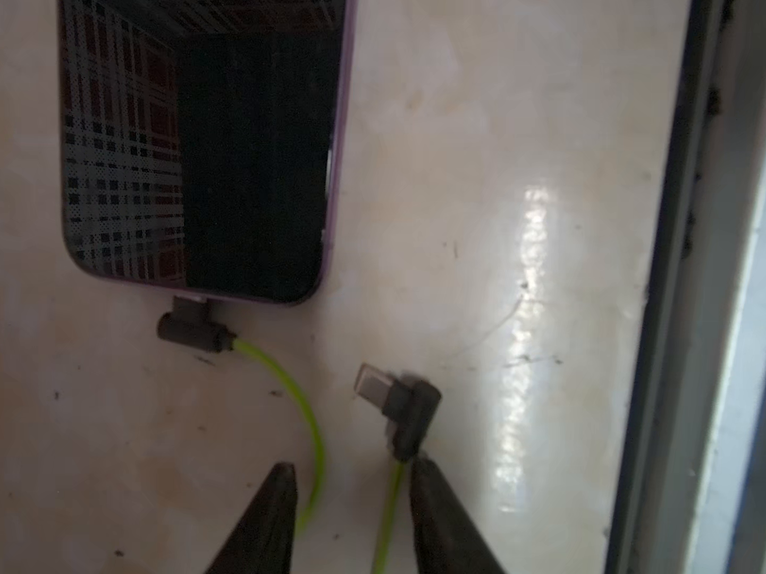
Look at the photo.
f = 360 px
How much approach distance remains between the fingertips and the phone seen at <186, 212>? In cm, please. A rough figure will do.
Around 3 centimeters to go.
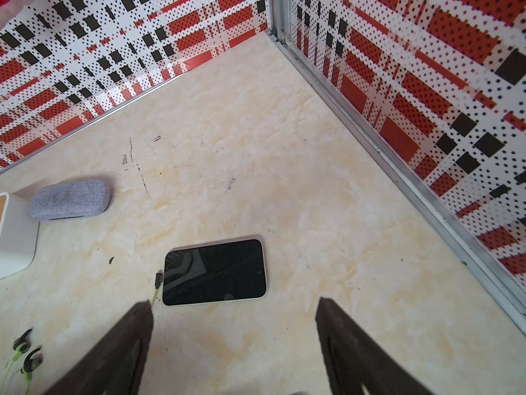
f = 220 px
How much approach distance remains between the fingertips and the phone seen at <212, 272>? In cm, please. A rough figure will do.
Around 17 centimeters to go.
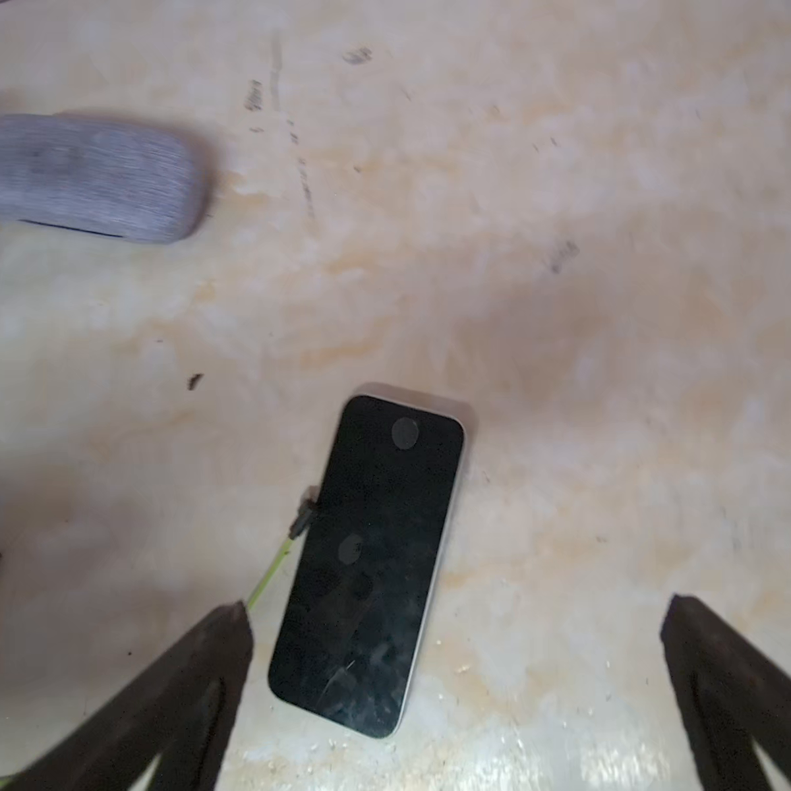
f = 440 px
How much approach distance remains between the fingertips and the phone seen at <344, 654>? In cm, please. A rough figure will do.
Around 8 centimeters to go.
